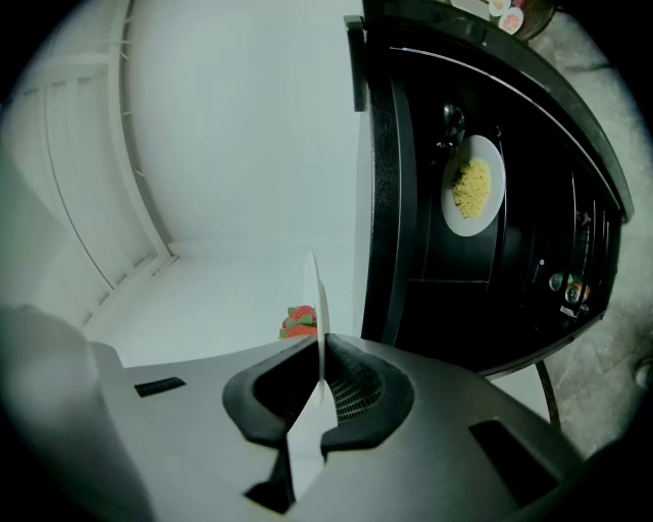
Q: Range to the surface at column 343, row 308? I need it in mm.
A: Around 679 mm.
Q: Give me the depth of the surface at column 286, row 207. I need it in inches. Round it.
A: Around 32 in.
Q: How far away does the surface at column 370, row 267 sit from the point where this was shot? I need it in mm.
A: Around 126 mm.
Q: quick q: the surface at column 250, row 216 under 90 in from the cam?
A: Yes.
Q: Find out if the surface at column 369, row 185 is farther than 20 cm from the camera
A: No.
